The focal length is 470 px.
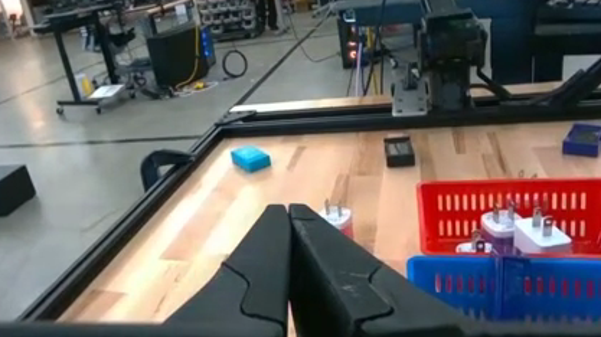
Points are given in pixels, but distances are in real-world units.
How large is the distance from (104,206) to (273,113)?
188.2 cm

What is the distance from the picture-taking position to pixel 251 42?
5.039 m

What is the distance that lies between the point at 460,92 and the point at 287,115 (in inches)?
11.03

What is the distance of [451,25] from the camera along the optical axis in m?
0.646

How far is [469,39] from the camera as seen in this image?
2.131 ft

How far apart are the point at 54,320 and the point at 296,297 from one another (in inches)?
16.14

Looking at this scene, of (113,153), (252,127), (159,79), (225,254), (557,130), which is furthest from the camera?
(159,79)

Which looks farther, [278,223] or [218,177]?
[218,177]

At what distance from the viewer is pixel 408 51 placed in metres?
0.763

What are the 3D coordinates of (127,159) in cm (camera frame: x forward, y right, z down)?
(296.1, -113.9, -6.0)

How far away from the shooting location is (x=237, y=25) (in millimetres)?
4934

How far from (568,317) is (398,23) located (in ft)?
2.718

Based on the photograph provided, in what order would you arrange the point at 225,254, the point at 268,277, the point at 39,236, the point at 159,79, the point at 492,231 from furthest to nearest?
the point at 159,79 > the point at 39,236 > the point at 225,254 > the point at 492,231 > the point at 268,277

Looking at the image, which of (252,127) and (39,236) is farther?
(39,236)

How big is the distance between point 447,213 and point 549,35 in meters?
0.646

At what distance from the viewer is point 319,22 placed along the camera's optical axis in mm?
5225

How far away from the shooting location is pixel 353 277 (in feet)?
0.237

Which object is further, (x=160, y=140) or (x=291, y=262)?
(x=160, y=140)

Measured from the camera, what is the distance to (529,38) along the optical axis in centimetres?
94.8

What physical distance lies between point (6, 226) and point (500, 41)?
246.8 centimetres

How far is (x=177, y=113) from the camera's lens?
3.639 meters

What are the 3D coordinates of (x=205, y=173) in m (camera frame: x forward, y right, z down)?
(0.669, -0.139, 0.007)

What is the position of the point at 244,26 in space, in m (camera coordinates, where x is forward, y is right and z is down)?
(4.931, -0.614, -1.534)
